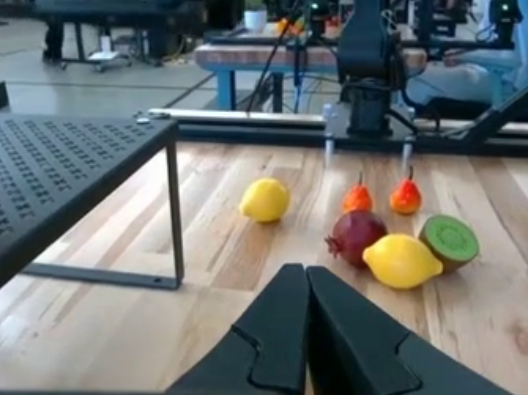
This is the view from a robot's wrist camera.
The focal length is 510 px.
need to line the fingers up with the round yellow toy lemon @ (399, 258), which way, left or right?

right

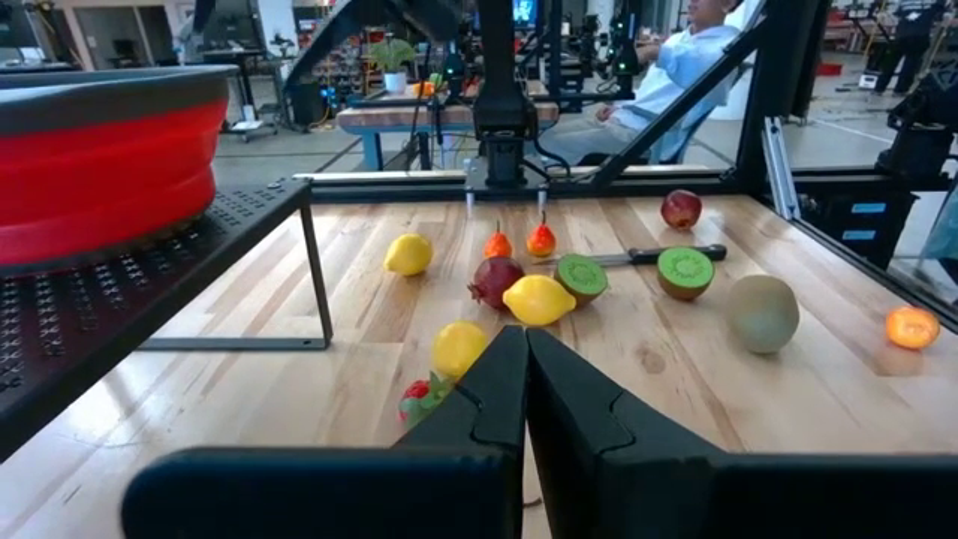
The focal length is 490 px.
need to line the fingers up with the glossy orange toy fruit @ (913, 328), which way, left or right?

right

